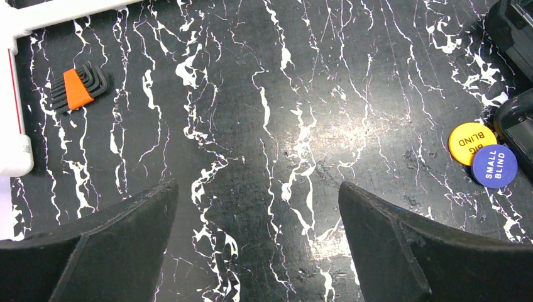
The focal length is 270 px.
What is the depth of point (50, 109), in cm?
35.7
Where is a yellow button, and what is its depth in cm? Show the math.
Position in the image: (468, 141)
Opposite edges: (452, 155), (486, 126)
Size in the image = √((486 - 452)² + (155 - 126)²) = 45 px
Real size ≈ 5.0 cm
Depth = focal length · real size / size in the image = 270 · 5.0 / 45 = 30.0 cm
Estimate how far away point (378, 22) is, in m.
0.33
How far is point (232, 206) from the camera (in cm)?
32.1
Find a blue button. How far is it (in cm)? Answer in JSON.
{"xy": [494, 165], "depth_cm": 29.0}
